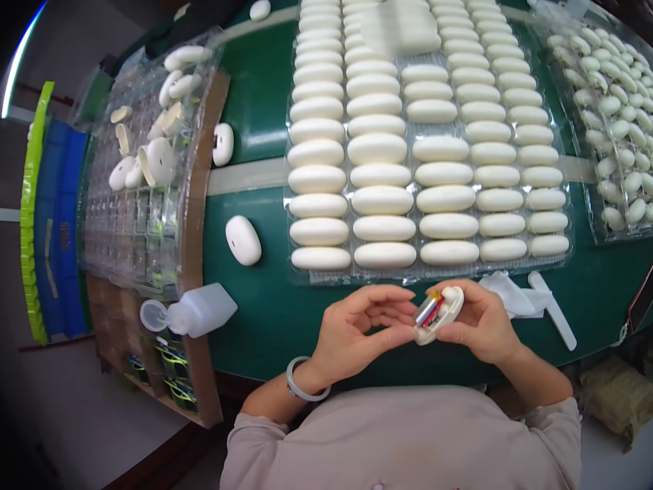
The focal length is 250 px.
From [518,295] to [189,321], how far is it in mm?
423

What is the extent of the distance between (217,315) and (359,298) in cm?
20.8

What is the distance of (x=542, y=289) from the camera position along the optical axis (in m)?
0.243

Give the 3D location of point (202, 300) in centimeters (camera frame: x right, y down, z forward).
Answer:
(-16.6, 7.4, 30.1)

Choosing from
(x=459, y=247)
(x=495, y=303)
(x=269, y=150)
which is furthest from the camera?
(x=269, y=150)

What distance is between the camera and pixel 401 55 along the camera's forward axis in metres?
0.275

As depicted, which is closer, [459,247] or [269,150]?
[459,247]

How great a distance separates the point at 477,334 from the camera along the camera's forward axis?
0.199 metres

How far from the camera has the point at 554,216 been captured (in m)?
0.226

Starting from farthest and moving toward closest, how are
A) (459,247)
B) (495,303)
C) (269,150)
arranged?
(269,150) → (459,247) → (495,303)

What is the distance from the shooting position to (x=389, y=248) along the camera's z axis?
0.891ft

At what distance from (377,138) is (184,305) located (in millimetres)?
312

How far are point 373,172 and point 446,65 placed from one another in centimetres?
22.3

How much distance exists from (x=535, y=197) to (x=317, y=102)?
1.010 ft

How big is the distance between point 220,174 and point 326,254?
22.3cm

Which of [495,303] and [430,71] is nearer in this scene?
[495,303]

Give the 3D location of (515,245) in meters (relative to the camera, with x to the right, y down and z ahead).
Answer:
(0.232, 0.003, 0.248)

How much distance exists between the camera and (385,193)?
0.267 m

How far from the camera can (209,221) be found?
1.213ft

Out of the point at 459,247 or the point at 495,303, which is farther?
the point at 459,247

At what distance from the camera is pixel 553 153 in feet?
0.727

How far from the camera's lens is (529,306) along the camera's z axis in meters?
0.251

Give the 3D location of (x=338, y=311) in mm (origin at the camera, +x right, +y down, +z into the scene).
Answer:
(10, 61, 228)
